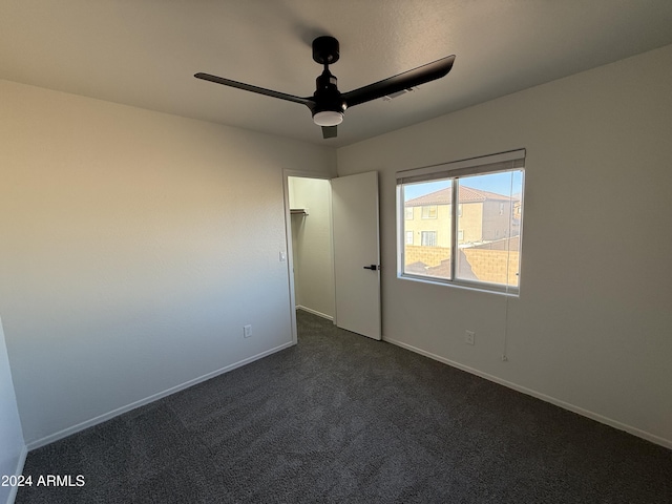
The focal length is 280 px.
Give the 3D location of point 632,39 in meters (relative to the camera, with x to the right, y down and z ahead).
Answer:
(1.64, -1.18, 1.55)

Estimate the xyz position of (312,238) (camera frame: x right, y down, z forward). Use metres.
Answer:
(-0.37, -0.21, 4.44)

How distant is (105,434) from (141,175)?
1960 mm

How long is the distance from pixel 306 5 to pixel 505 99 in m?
1.79

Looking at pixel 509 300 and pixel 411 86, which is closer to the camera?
pixel 411 86

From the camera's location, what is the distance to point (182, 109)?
2.33m

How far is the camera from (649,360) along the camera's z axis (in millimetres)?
1810

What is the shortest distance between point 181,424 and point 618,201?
3.44 m

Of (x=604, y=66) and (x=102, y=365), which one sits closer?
(x=604, y=66)

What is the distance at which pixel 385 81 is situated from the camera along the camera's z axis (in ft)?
4.47

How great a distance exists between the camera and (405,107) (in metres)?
2.41

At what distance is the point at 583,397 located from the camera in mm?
2074

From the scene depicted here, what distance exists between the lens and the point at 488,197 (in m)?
2.47

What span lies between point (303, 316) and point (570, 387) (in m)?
3.23

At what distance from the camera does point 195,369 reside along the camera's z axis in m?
2.66

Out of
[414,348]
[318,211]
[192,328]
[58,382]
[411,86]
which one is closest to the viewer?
[411,86]

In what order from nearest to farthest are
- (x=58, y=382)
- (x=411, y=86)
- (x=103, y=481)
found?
(x=411, y=86) < (x=103, y=481) < (x=58, y=382)

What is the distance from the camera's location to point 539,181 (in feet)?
7.03

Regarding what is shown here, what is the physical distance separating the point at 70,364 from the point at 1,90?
73.4 inches

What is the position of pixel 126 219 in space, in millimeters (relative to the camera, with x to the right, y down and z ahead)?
(-1663, -254, 2232)

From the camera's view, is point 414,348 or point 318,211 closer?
point 414,348

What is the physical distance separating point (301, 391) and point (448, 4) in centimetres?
276

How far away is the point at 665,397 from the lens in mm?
1774
